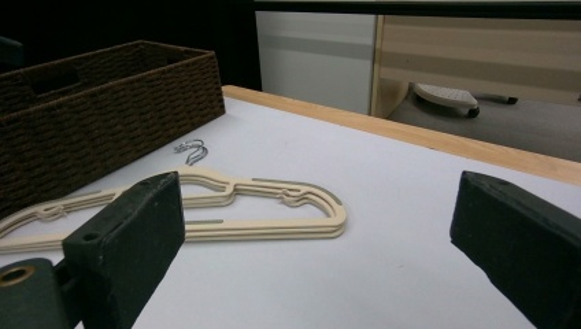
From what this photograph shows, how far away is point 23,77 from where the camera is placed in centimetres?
52.7

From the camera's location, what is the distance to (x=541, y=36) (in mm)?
1082

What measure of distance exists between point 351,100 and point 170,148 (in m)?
1.303

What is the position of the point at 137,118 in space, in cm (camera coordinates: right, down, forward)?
(-23.4, -7.0, 45.5)

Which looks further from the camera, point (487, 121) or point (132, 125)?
point (487, 121)

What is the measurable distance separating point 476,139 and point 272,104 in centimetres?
134.4

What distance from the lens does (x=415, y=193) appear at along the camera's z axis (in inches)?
14.28

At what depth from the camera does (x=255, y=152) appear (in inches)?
18.38

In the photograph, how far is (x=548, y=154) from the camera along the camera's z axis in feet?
4.566

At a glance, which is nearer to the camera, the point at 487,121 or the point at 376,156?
the point at 376,156

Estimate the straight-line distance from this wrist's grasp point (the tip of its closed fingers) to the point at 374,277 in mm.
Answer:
201

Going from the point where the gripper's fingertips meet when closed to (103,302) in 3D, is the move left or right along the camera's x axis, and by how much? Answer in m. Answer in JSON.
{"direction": "left", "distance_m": 0.048}

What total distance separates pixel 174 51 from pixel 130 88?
0.204 m

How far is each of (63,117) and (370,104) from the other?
4.725ft

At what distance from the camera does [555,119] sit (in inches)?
64.65

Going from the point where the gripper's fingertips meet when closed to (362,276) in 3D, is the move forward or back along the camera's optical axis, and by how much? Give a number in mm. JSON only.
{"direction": "forward", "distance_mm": 164}

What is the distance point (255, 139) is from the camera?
50.2cm

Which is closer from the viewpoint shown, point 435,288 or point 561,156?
point 435,288

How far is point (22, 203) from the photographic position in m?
0.376

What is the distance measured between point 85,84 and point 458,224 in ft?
2.353

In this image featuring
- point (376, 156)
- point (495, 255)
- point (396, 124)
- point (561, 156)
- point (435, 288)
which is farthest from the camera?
point (561, 156)

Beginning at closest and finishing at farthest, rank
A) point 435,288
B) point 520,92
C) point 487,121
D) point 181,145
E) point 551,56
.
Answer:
point 435,288
point 181,145
point 551,56
point 520,92
point 487,121

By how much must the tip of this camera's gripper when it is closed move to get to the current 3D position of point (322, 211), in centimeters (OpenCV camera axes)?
(3.0, 4.9, 23.8)

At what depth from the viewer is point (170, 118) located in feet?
1.638

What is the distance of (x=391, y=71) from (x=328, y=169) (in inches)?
49.02

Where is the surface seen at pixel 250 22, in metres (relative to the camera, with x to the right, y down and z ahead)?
(-0.197, -0.699, 1.466)

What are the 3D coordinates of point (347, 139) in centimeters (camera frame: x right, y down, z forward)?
(9.2, -4.0, 48.0)
